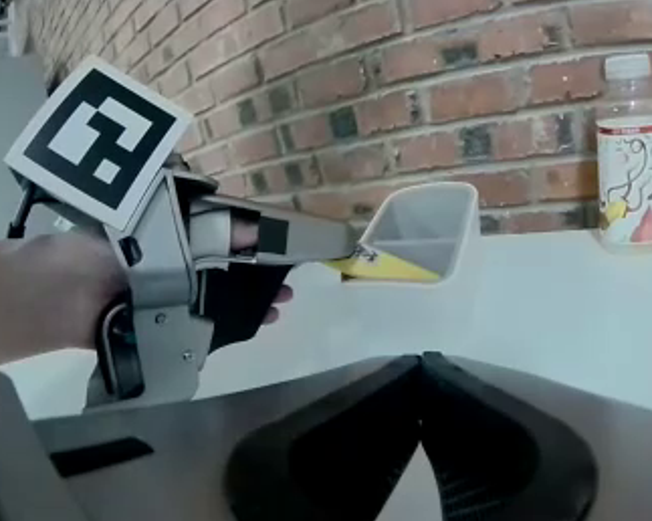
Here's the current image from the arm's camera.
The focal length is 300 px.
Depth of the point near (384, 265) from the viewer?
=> 22.7 cm
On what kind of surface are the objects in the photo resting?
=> The objects are resting on a plain white surface beside a brick wall.
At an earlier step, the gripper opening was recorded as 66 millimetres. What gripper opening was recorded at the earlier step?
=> The recorded gripper opening was 66 millimetres.
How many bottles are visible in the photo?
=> One bottle
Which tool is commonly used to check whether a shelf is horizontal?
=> A spirit level
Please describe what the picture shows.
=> A hand operates a gripper bearing a black-and-white square marker, with a yellow item at its tip near an open plastic container, while a bottle stands in front of a brick wall.
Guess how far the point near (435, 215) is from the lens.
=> 27.5 cm
